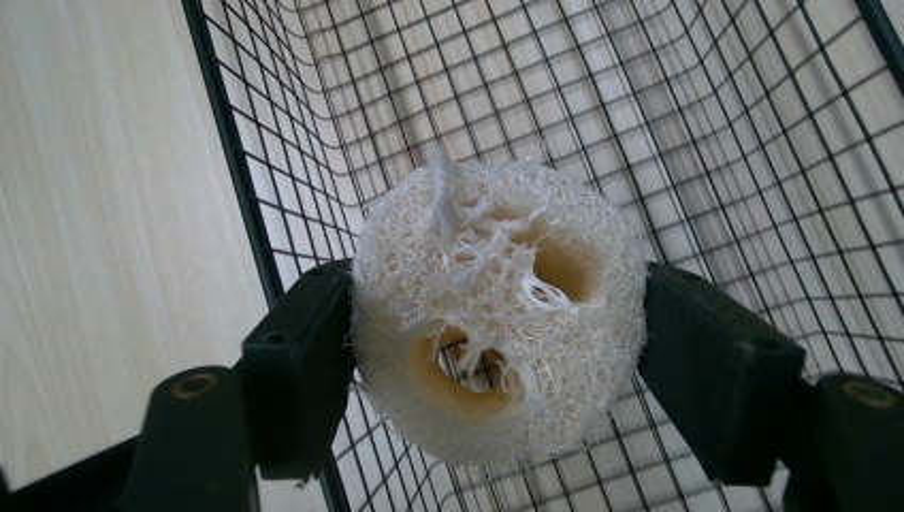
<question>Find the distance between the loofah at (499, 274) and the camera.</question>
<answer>about 76 mm</answer>
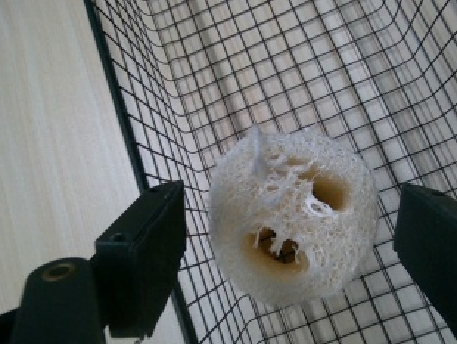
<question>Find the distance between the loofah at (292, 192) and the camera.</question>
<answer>about 89 mm</answer>
